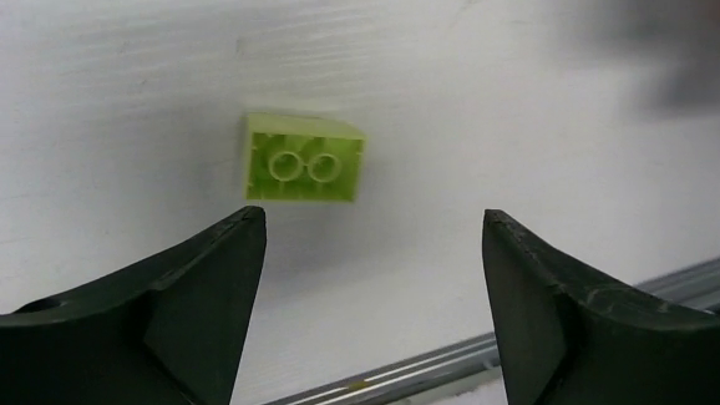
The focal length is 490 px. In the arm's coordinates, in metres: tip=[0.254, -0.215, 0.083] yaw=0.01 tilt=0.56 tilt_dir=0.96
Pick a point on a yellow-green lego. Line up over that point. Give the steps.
Yellow-green lego: at (300, 158)
Spot straight below the gripper: (326, 145)
Error right in the picture ~ -0.011 m
Error up in the picture ~ -0.004 m
Picture right, in the arm's axes = (cos(yaw), sin(yaw)) = (cos(0.01), sin(0.01)) = (1.000, 0.010)
Picture up, in the arm's axes = (-sin(yaw), cos(yaw)) = (-0.010, 1.000)
Move = error right * picture right + error up * picture up = -0.011 * (1.000, 0.010) + (-0.004) * (-0.010, 1.000) = (-0.011, -0.004) m
Goal = tip + move = (0.254, -0.215) + (-0.011, -0.004) = (0.243, -0.219) m
Length of the move = sqrt((-0.011)**2 + (-0.004)**2) = 0.012 m
Lined up before the move (within 0.02 m)? 0.012 < 0.02, so yes
